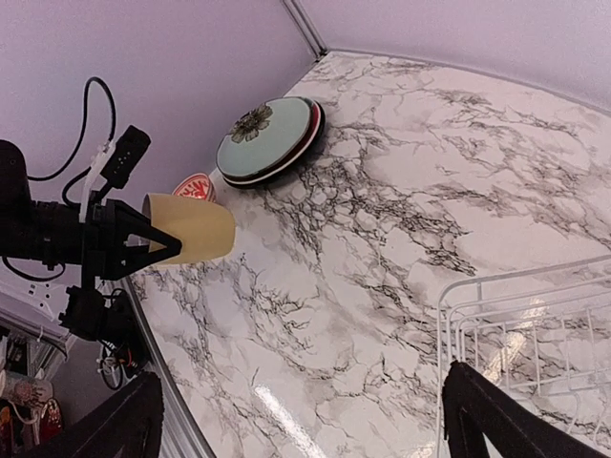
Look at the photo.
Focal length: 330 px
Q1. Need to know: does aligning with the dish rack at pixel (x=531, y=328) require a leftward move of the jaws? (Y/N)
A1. N

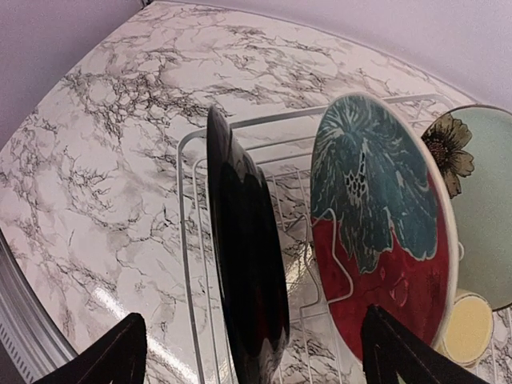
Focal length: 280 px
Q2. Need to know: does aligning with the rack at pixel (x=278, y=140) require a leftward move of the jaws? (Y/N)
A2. N

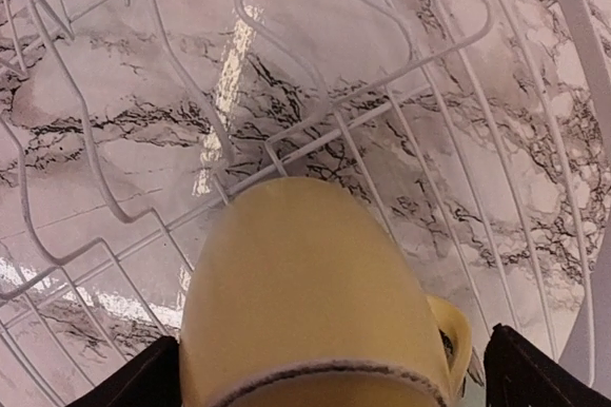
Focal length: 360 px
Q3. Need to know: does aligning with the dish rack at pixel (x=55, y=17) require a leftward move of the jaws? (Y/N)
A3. Y

